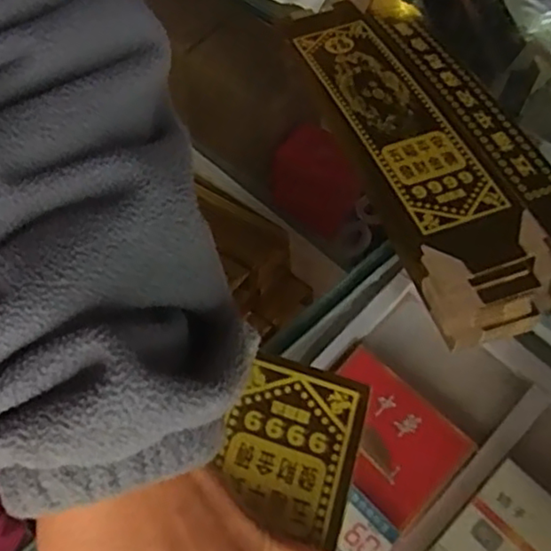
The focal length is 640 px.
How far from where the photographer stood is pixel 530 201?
361 millimetres

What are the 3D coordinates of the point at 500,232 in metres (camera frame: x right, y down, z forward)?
(0.118, -0.024, 0.349)

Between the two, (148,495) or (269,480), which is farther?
(269,480)

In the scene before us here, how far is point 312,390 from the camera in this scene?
301 millimetres

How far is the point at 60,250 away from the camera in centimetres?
21.9

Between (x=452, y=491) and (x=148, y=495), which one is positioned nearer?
(x=148, y=495)

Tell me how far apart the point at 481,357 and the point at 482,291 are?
2.66 inches

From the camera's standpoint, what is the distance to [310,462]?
0.943ft

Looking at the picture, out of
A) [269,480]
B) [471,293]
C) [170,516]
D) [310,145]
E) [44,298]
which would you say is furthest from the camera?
[310,145]

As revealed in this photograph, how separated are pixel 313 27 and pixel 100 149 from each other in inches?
10.31

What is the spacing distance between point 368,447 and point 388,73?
0.229 m

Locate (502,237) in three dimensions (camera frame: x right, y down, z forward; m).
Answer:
(0.119, -0.022, 0.348)

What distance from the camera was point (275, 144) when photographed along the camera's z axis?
60.9cm

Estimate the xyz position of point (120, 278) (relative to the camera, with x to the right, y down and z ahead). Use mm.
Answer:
(-55, 0, 224)

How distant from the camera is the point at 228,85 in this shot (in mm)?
600

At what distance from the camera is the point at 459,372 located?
392 mm

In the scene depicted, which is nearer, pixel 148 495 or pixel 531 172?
pixel 148 495

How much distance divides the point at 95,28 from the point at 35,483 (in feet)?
0.572

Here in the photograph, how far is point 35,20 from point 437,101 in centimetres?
25.4

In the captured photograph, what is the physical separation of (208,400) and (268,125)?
0.420 meters

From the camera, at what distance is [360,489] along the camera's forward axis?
0.362 m

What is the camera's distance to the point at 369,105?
398 mm

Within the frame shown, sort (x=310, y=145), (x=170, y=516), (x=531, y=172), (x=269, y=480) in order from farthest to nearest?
(x=310, y=145) → (x=531, y=172) → (x=269, y=480) → (x=170, y=516)
